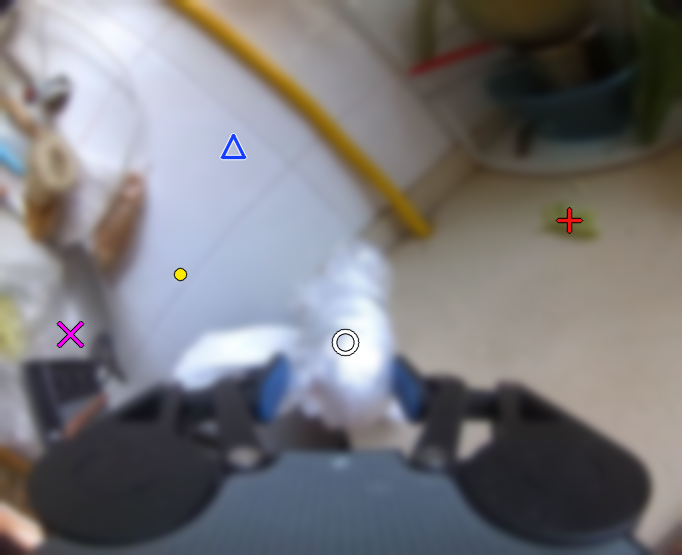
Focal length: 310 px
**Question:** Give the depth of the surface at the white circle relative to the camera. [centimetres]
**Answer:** 12.6 centimeters.

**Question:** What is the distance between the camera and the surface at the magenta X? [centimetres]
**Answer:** 36.0 centimeters.

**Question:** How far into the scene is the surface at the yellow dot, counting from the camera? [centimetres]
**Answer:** 38.5 centimeters.

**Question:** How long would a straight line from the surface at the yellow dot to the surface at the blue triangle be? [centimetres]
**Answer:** 18.1 centimeters.

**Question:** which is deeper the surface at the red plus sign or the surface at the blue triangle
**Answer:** The surface at the blue triangle.

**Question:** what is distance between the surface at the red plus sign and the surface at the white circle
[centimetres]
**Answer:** 25.2 centimeters.

